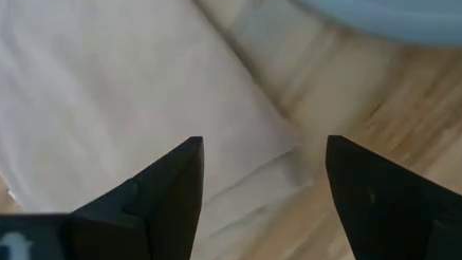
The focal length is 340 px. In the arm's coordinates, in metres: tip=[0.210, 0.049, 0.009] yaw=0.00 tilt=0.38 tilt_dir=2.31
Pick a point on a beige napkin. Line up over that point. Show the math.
Beige napkin: pixel (82, 63)
Spot straight below the gripper: (280, 136)
Error right in the picture ≈ -0.090 m
Error up in the picture ≈ 0.030 m
Picture right, in the arm's axes = (cos(yaw), sin(yaw)) = (cos(0.00), sin(0.00)) = (1.000, 0.000)
Picture up, in the arm's axes = (-sin(yaw), cos(yaw)) = (0.000, 1.000)
Move = error right × picture right + error up × picture up = -0.090 × (1.000, 0.000) + 0.030 × (0.000, 1.000) = (-0.090, 0.030) m
New position = tip + move = (0.210, 0.049) + (-0.090, 0.030) = (0.120, 0.079) m
Length of the move = √((-0.090)² + 0.030²) = 0.095 m
Already lined up (within 0.02 m)? 0.095 ≥ 0.02, so no
